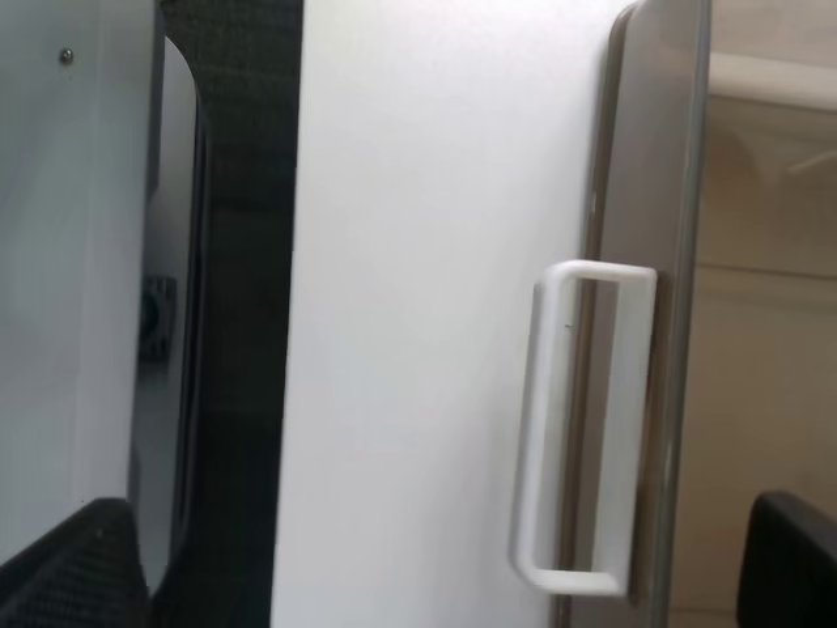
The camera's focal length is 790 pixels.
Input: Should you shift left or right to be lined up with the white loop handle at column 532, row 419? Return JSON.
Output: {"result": "right"}
